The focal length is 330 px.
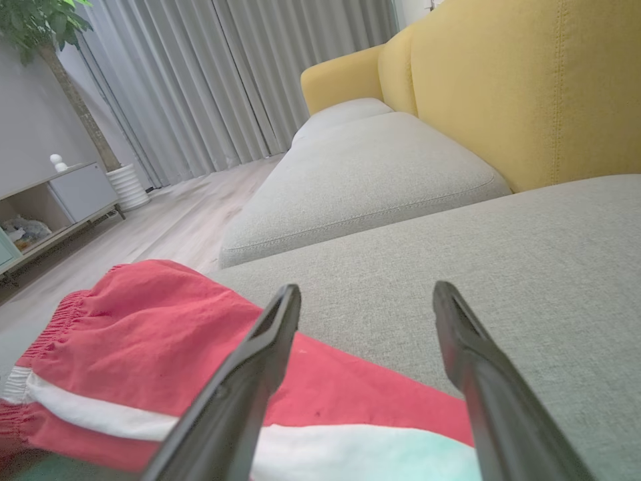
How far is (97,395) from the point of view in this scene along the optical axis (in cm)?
19.7

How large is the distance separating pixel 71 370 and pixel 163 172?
4.010 metres

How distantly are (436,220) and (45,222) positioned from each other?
288.9 centimetres

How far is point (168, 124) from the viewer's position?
3631 mm

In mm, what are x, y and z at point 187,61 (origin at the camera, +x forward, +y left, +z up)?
(3378, 1239, 1682)

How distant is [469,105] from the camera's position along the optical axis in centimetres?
73.9

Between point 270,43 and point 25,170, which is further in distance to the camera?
point 270,43

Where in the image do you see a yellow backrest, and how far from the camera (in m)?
(568,87), 0.428 m

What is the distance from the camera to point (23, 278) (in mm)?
2257

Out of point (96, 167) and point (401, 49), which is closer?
point (401, 49)

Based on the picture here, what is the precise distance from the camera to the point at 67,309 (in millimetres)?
247

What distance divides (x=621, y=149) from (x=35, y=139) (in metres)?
3.515

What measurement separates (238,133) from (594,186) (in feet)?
11.799

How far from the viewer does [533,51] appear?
45.3cm

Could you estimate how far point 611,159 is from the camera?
1.451 ft

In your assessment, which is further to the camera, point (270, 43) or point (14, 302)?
point (270, 43)

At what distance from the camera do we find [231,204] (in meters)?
2.296

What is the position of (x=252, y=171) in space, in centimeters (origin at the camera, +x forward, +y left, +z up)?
(315.7, 61.0, 62.2)
